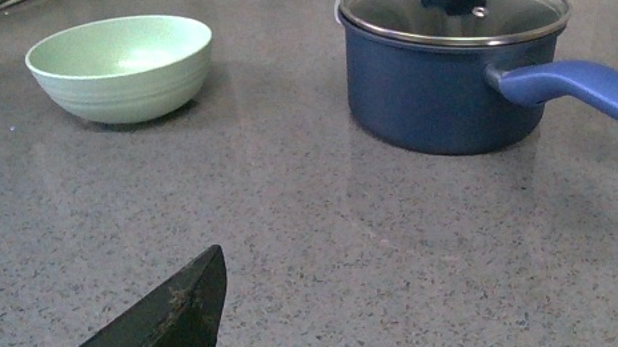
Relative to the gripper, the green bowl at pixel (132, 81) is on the left.
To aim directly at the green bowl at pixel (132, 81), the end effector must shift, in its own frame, down.
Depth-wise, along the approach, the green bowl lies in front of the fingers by 10.6 in.
